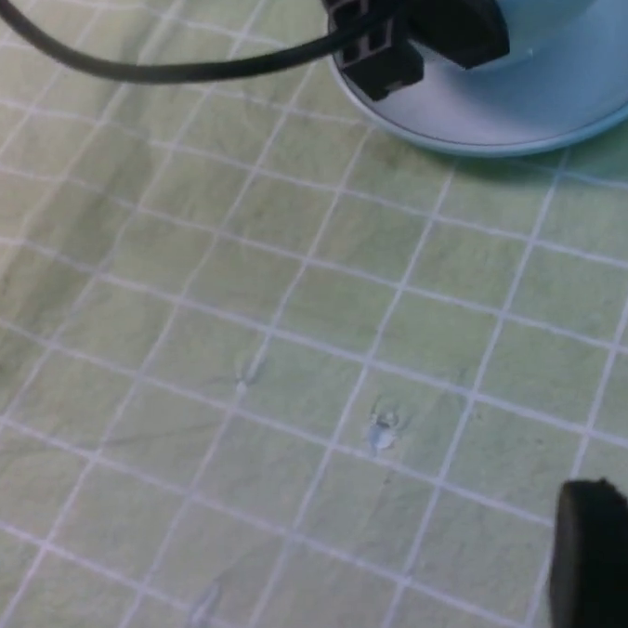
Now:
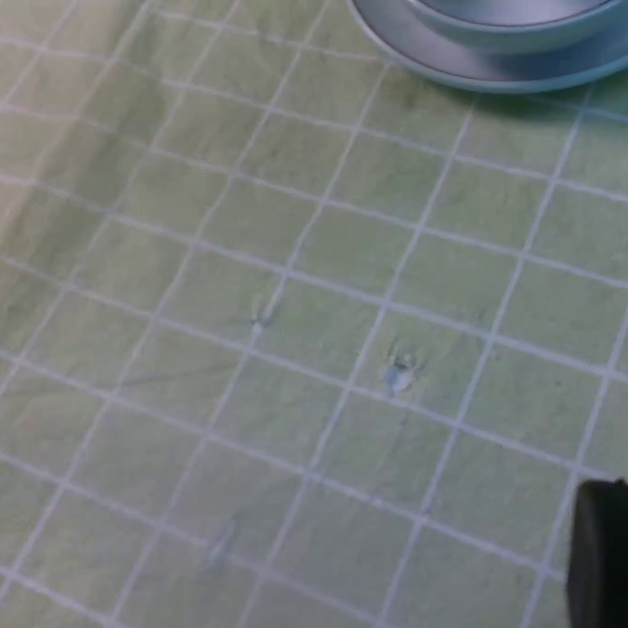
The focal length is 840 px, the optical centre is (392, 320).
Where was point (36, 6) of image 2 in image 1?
[26, 69]
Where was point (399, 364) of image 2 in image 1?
[381, 423]
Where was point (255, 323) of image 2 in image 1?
[240, 382]
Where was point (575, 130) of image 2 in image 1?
[552, 193]
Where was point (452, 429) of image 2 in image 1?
[435, 488]
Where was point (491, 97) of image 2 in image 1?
[471, 160]
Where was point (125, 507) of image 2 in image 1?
[108, 569]
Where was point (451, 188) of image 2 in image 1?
[433, 248]
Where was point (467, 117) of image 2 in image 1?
[448, 179]
